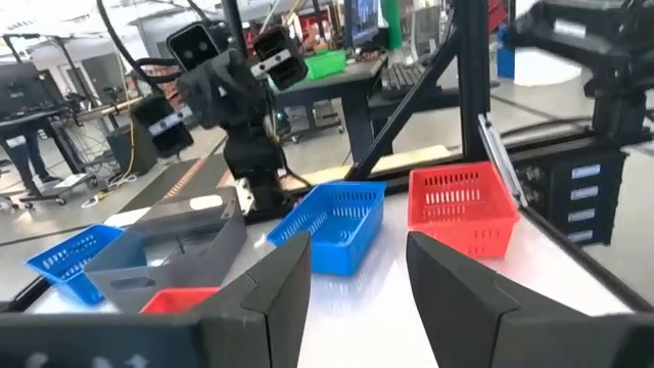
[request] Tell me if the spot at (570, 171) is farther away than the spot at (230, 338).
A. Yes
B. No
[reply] A. Yes
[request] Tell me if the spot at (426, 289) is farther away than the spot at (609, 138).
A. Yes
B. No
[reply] B. No
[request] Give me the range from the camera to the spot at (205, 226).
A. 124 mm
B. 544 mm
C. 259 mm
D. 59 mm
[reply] B. 544 mm
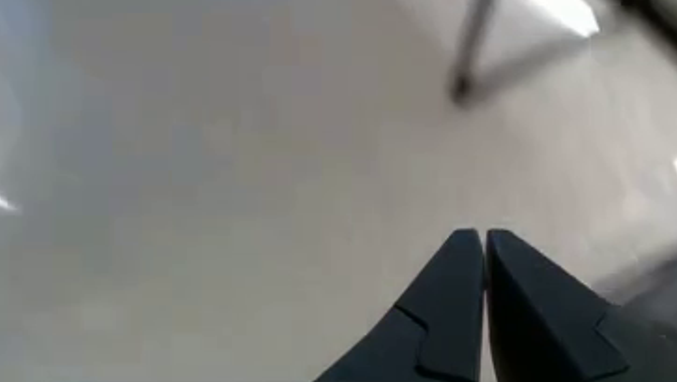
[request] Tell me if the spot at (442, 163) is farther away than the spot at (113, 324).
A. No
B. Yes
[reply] B. Yes
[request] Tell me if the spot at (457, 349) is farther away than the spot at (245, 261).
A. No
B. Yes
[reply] A. No
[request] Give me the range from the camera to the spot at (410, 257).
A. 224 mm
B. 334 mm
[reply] B. 334 mm
